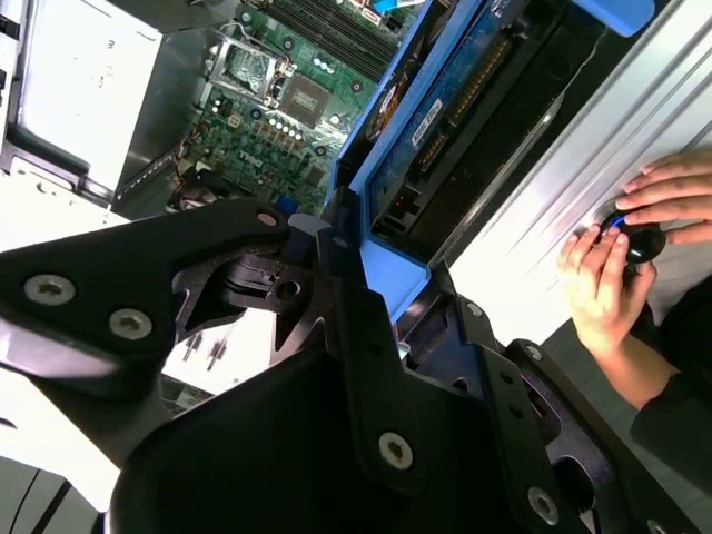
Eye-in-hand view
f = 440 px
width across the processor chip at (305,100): 4.1 centimetres
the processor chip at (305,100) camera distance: 43.8 centimetres
